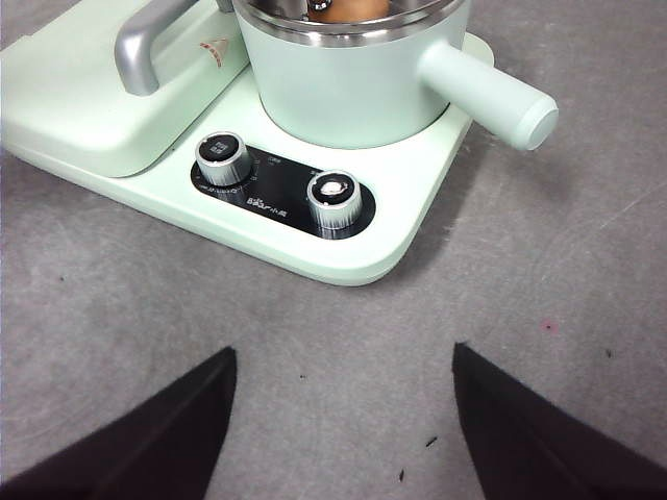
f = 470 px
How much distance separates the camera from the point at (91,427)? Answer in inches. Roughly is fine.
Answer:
The point at (91,427) is at a depth of 11 in.
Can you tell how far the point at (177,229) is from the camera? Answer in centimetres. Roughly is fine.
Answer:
In this image, the depth of the point at (177,229) is roughly 37 cm.
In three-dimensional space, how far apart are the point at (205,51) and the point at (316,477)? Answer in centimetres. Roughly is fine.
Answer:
The segment joining the point at (205,51) and the point at (316,477) has a length of 30 cm.
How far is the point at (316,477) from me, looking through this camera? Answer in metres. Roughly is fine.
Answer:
The point at (316,477) is at a depth of 0.27 m.
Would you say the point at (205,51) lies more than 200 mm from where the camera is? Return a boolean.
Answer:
true
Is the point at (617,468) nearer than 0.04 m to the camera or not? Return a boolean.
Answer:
false
